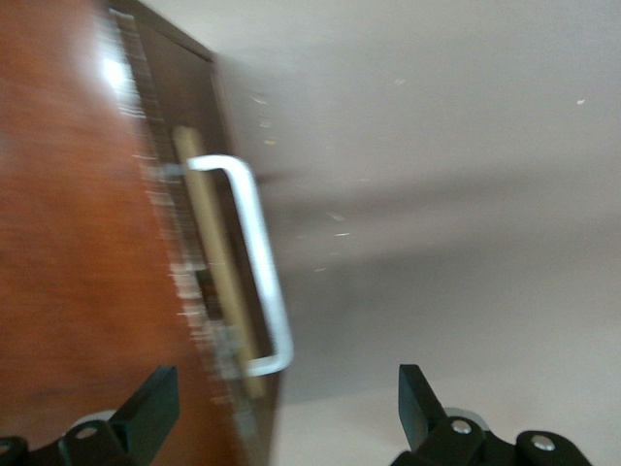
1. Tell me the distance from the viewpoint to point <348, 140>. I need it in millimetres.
391 mm.
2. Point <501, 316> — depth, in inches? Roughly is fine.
18 in or so.
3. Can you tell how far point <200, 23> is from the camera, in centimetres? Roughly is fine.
I'd estimate 35 cm.
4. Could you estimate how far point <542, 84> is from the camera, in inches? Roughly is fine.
I'd estimate 15 in.
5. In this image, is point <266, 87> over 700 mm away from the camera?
No.
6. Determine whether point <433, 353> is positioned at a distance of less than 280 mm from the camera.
No.
